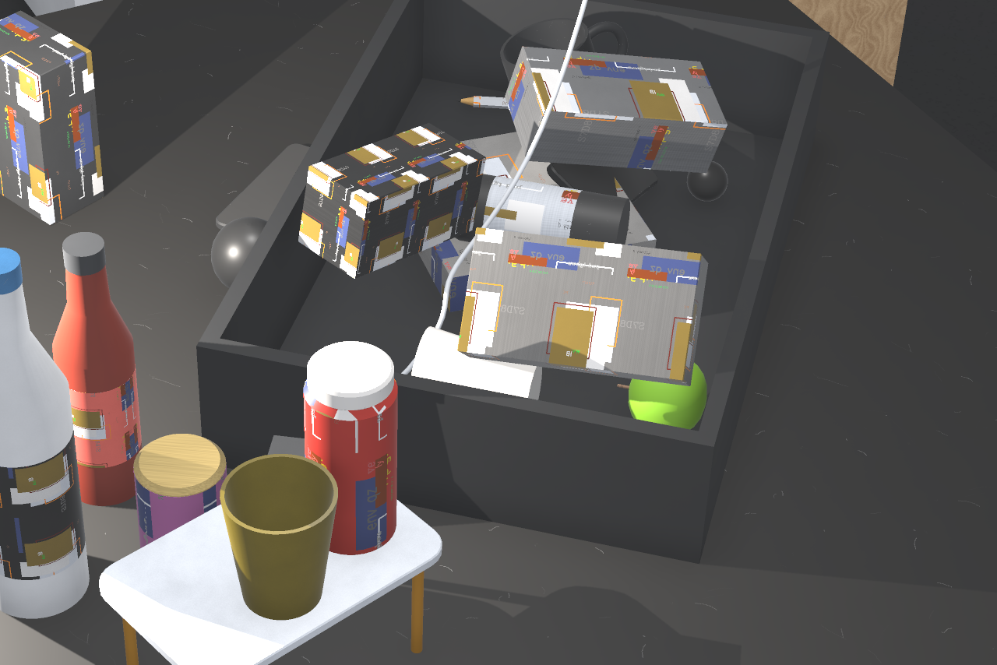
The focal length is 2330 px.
Estimate how far from the lens the cup @ (280, 557) is. Give it in m.
1.53
Figure out whether the box @ (616, 110) or the jar @ (355, 440) is nearer the camera.
jar
Depth comparison between the surface at (669, 499) and the surface at (287, 100): which is farther?
surface at (287, 100)
How far away does the surface at (244, 375) sit from the point where this was shot in m?
1.78
What distance separates the surface at (517, 228) from the camera in m?
1.97
